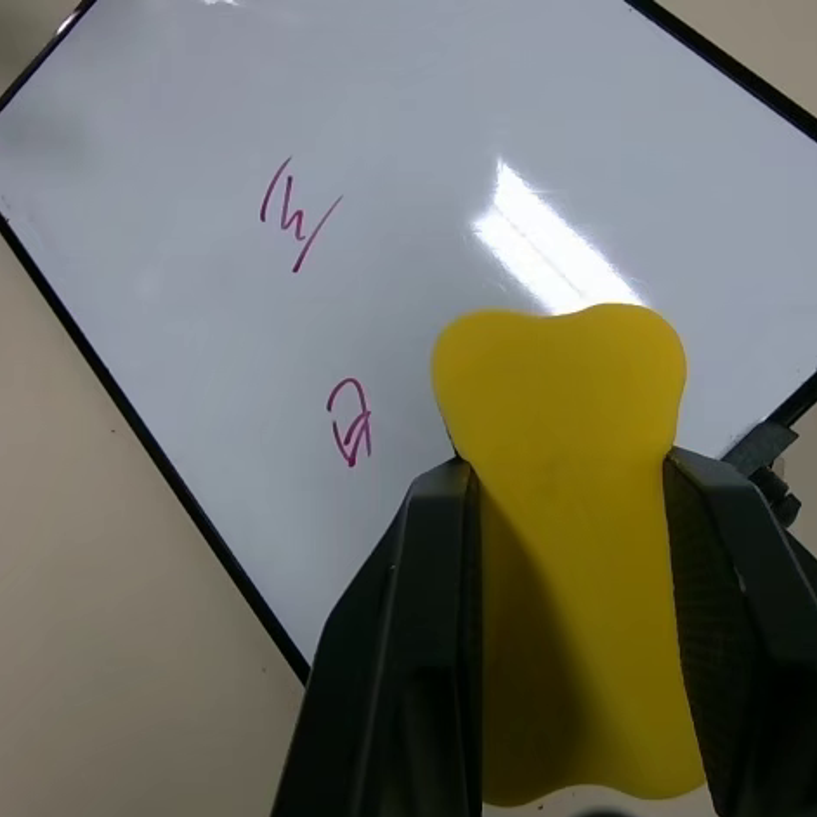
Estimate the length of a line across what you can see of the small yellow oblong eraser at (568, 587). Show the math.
True size ≈ 6.6 cm
Endpoints: (556, 316), (578, 784)
Apparent size = √((578 - 556)² + (784 - 316)²) = 469 px
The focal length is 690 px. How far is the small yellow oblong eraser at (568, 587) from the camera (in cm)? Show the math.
Distance = focal length · true size / apparent size = 690 · 6.6 / 469 = 9.7 cm
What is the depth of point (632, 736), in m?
0.09
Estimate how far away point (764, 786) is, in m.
0.07
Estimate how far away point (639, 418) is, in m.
0.10
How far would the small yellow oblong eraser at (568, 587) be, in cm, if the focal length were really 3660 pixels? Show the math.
Distance = focal length · true size / apparent size = 3660 · 6.6 / 469 = 51.5 cm
